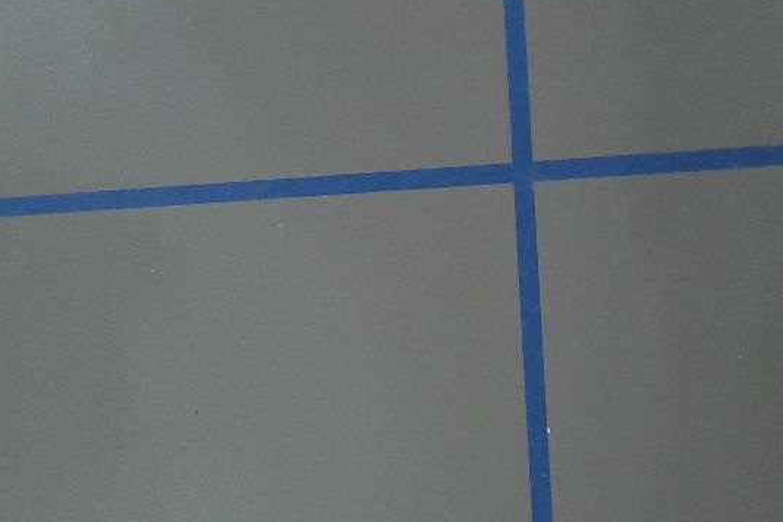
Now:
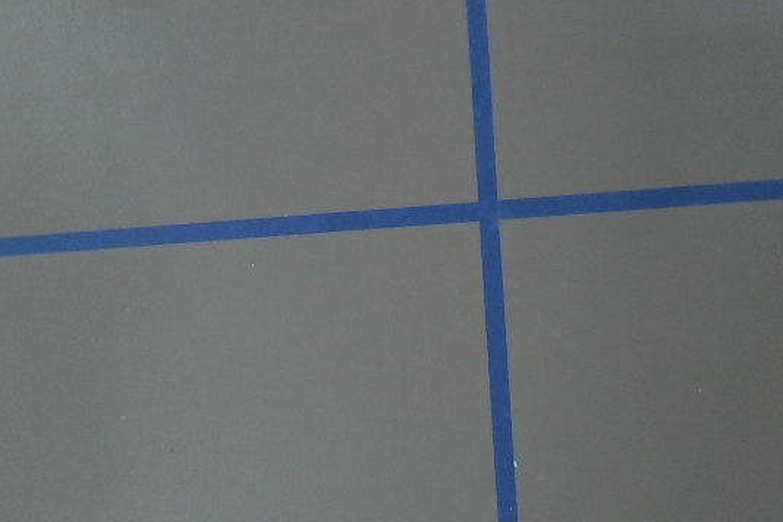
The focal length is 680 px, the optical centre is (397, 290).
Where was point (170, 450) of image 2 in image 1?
[195, 415]
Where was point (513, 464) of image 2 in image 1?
[547, 430]
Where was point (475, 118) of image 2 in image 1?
[510, 77]
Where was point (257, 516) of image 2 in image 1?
[284, 483]
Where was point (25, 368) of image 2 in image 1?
[47, 331]
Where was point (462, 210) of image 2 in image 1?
[496, 171]
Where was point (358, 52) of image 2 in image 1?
[390, 9]
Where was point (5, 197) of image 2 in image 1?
[26, 156]
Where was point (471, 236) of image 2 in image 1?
[505, 198]
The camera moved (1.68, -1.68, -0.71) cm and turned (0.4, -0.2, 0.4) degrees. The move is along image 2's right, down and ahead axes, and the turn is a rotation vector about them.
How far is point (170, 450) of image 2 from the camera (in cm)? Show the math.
In image 1: (195, 415)
Lens distortion: small
Without the rotation = (195, 415) rotated by (-0.4, 0.2, -0.4) degrees = (198, 421)
Parallax in y = 421 - 450 = -29 px
Pixels from centre = 421 - 290 = 131 px
Depth = (focal length * move down - pixels from centre * move ahead) / parallax = (680 * (-1.68) - 131 * (-0.71)) / (-29) = (-1142.4 - (-93.01)) / (-29) = -1049.39 / (-29) = 36.2 cm
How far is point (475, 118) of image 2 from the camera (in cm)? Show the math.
In image 1: (510, 77)
Lens distortion: small
Without the rotation = (510, 77) rotated by (-0.4, 0.2, -0.4) degrees = (511, 81)
Parallax in y = 81 - 118 = -37 px
Pixels from centre = 81 - 290 = -209 px
Depth = (focal length * move down - pixels from centre * move ahead) / parallax = (680 * (-1.68) - (-209) * (-0.71)) / (-37) = (-1142.4 - 148.39) / (-37) = -1290.79 / (-37) = 34.9 cm
